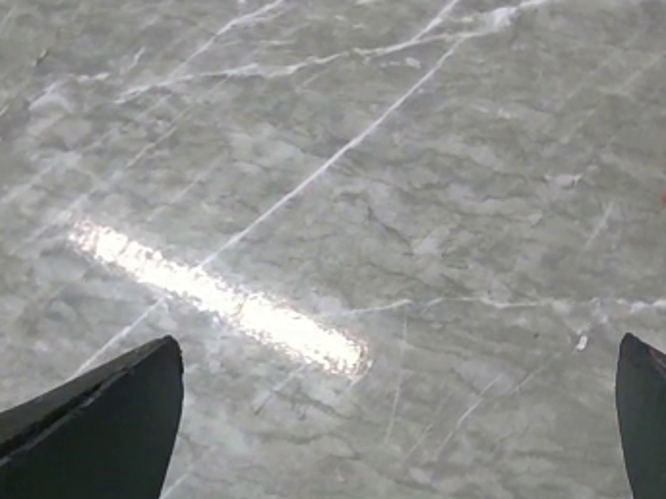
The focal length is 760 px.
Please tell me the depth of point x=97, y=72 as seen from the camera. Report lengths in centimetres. It's about 44.3 centimetres away.
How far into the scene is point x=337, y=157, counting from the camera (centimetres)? Estimated at 39.8 centimetres.
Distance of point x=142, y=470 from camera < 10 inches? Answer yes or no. yes
